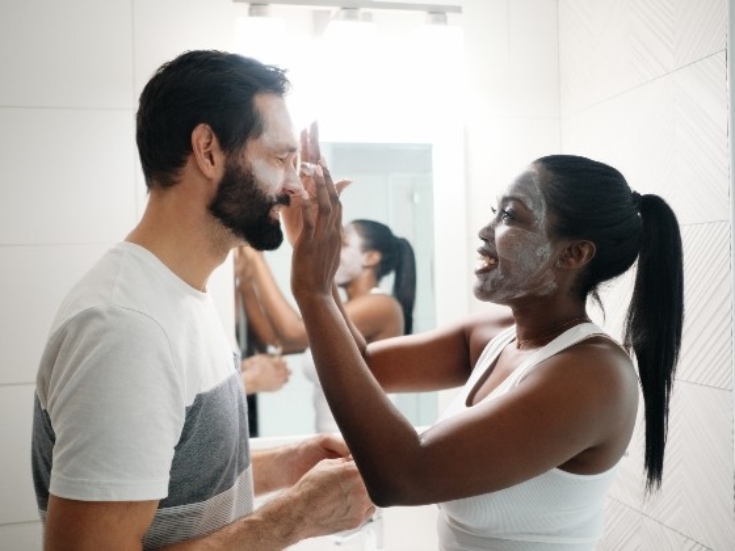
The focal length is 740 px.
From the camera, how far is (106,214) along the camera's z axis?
139 cm

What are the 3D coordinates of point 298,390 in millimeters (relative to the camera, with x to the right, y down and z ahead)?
(-135, 226, 1452)

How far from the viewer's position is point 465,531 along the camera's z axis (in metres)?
1.03

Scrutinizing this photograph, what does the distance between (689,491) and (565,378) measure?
47 cm

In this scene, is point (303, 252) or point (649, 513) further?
point (649, 513)

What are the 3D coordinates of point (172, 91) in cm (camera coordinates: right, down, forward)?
(-24, -22, 90)

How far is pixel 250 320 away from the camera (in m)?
1.44

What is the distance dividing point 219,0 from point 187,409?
916 mm

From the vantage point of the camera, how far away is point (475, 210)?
1.58 meters

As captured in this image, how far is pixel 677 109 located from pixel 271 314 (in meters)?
0.82

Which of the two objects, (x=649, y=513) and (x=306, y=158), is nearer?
(x=306, y=158)

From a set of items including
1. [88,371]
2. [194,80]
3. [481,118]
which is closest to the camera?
[88,371]

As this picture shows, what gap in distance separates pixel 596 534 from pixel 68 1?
1.27m

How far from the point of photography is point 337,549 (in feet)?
4.69

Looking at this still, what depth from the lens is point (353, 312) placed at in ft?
4.86

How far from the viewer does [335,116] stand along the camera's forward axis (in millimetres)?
1497

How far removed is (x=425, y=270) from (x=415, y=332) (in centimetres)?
13

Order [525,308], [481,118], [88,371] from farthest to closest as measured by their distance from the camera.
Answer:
[481,118] > [525,308] > [88,371]

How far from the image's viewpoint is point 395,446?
2.96 ft

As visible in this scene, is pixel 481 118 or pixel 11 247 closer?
pixel 11 247

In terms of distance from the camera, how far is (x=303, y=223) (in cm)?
96

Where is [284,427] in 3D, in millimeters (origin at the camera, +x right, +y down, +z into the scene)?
(-164, 299, 1457)

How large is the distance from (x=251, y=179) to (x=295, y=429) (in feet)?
2.23
